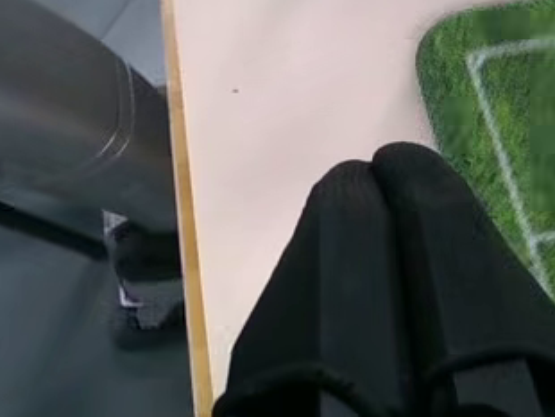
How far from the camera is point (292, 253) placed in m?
0.075

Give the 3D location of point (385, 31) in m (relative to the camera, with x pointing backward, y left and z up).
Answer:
(-0.174, -0.027, 0.045)

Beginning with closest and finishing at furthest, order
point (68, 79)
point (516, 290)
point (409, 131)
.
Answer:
1. point (516, 290)
2. point (409, 131)
3. point (68, 79)

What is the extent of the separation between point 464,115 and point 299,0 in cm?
5.6

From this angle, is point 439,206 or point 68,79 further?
point 68,79

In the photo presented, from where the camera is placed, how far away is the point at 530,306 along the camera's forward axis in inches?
2.56

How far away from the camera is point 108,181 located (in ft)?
1.563

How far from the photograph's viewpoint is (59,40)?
0.418 m

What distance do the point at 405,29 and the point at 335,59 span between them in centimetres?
2.0

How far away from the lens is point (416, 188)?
79 millimetres

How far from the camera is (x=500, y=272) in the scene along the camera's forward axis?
68mm

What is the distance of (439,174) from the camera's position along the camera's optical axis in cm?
8.3

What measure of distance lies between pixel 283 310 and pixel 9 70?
0.365 metres

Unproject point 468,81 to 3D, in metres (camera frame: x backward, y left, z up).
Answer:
(-0.161, -0.045, 0.030)

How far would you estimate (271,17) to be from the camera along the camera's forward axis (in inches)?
7.17

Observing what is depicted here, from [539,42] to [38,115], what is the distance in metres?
0.319

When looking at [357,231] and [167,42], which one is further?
[167,42]

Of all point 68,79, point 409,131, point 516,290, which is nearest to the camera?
point 516,290

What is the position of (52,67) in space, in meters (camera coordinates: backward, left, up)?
(-0.412, 0.128, 0.082)

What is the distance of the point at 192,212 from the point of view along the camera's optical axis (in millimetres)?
162

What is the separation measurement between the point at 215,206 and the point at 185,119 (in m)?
0.025

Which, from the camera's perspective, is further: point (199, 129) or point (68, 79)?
point (68, 79)

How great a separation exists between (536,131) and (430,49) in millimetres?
33
